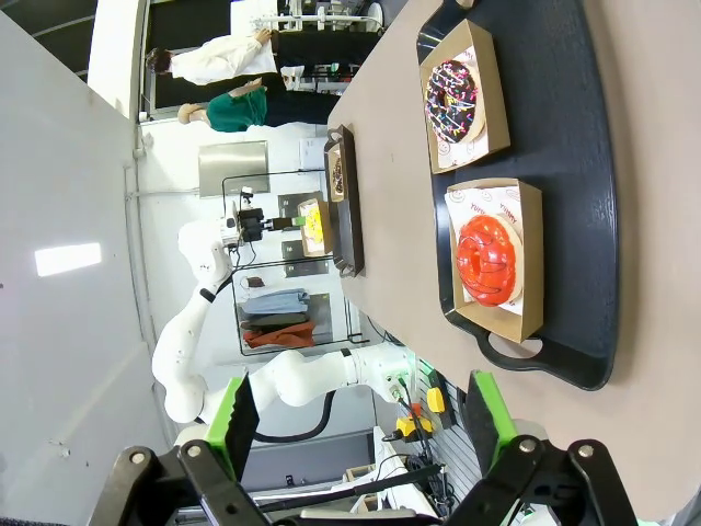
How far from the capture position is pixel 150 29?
3.539 meters

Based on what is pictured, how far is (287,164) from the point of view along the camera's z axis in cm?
439.9

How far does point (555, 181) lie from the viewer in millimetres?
301

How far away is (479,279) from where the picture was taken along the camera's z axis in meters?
0.375

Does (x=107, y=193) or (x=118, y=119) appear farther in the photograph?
(x=118, y=119)

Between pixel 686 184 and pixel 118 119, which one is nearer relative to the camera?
pixel 686 184

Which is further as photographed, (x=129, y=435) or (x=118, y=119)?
(x=118, y=119)

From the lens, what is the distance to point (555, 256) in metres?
0.314

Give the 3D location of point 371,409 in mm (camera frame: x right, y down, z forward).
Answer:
(209, 1789, 4998)

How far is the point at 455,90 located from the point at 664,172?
9.11 inches

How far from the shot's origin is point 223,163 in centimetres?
428.4

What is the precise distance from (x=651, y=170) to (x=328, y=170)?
37.93 inches

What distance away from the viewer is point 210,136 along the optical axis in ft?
13.980

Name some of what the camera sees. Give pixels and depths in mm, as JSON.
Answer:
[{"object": "black tray", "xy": [570, 132], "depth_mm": 273}]

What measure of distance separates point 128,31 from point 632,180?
4775mm

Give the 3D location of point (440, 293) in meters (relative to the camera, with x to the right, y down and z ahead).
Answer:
(0.109, 0.026, 0.500)

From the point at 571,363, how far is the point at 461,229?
0.572ft

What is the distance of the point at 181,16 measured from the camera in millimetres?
3579
